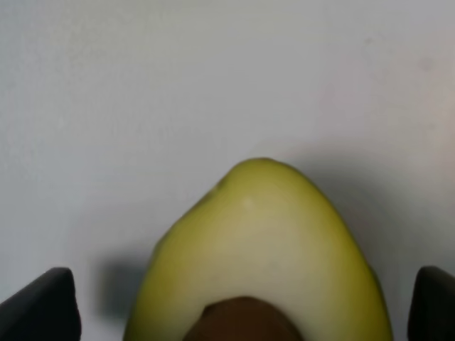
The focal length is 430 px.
fingertip-to-avocado at pixel [262, 234] distance - 3.1 centimeters
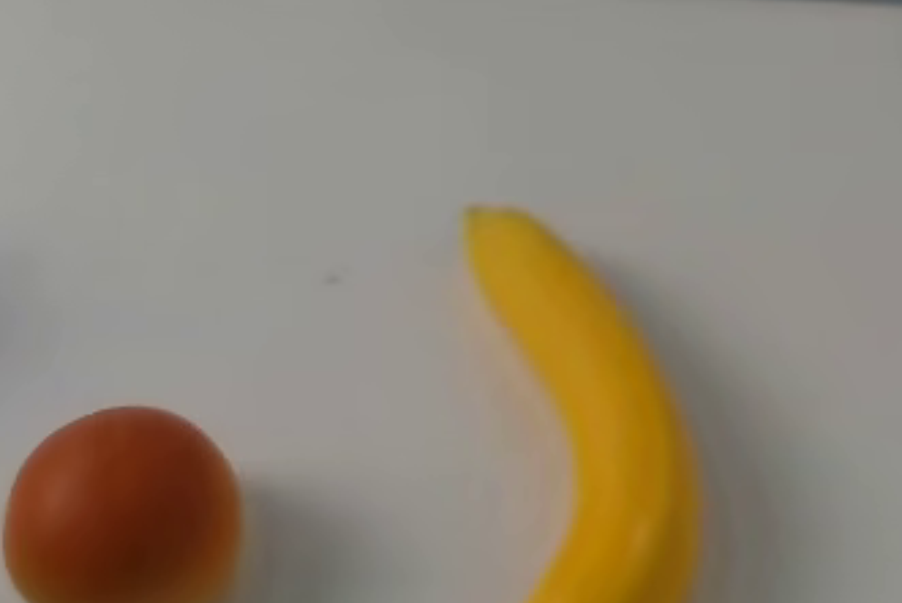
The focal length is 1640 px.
fingertip-to-banana at pixel [592, 478] distance - 37.0 centimeters
